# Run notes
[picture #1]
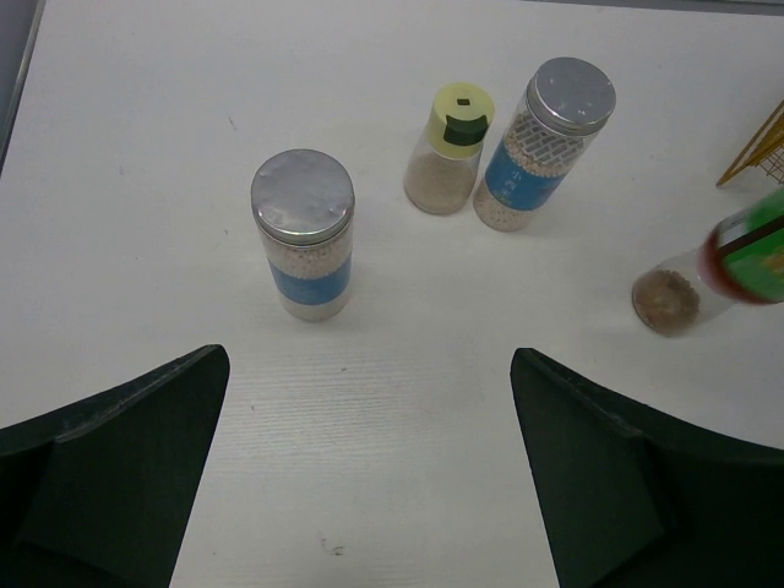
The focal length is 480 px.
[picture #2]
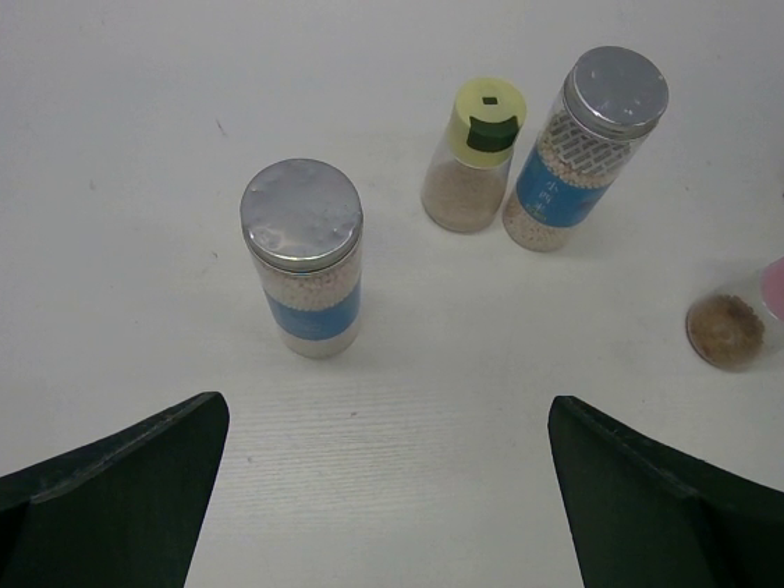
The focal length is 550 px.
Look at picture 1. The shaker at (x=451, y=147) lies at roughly 358 mm from the camera.
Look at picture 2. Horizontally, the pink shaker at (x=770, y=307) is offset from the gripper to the right.
